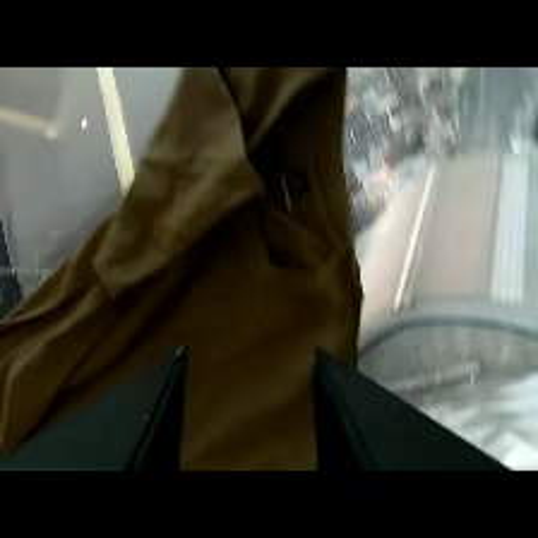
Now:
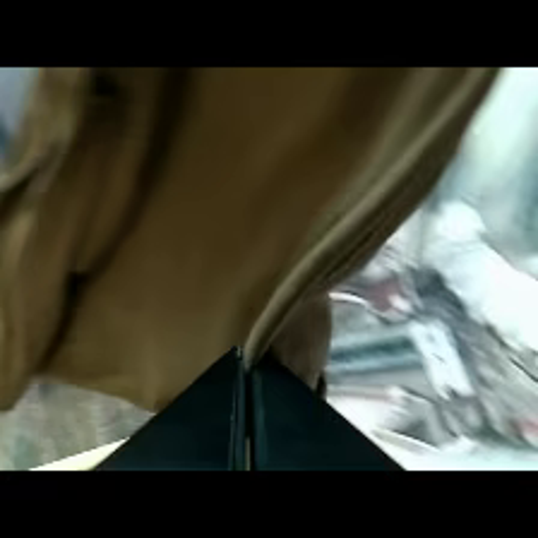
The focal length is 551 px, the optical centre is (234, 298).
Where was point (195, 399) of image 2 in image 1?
on the gripper
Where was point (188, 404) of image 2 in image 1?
on the gripper
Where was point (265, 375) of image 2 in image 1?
on the gripper
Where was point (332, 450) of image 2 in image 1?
on the gripper
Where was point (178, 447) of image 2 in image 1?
on the gripper
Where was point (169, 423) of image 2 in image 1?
on the gripper
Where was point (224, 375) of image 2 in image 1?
on the gripper
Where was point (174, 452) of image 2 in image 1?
on the gripper
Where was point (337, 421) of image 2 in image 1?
on the gripper
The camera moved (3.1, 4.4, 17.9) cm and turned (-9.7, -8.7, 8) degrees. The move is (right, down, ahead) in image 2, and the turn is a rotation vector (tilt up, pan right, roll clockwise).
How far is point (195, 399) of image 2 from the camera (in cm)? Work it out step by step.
Match in image 1: it moves with the camera, so can't triangulate
Estimated depth ≈ 12.6 cm
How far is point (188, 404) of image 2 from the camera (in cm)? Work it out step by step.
Match in image 1: it moves with the camera, so can't triangulate
Estimated depth ≈ 12.3 cm
